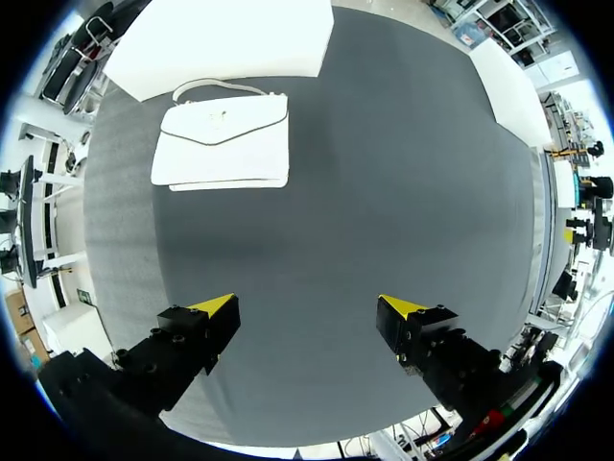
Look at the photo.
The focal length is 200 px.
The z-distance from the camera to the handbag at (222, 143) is 0.231 meters.
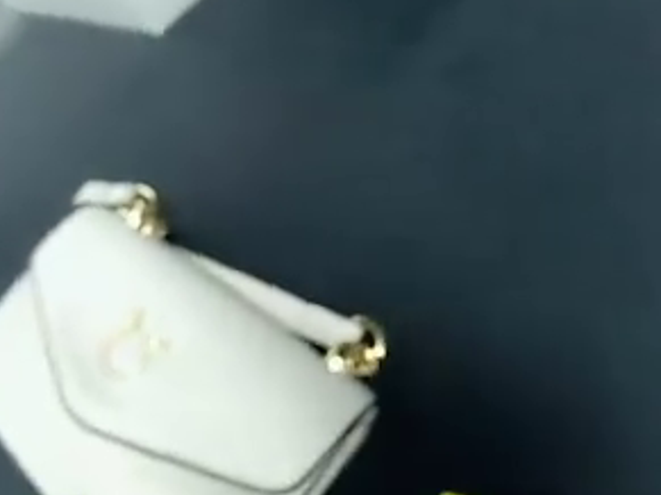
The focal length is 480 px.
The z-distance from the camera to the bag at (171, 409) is 0.182 meters.
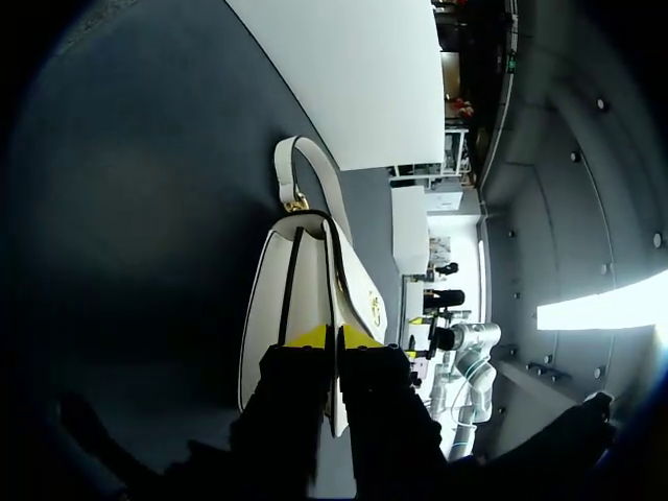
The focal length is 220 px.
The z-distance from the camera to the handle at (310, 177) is 0.227 meters.
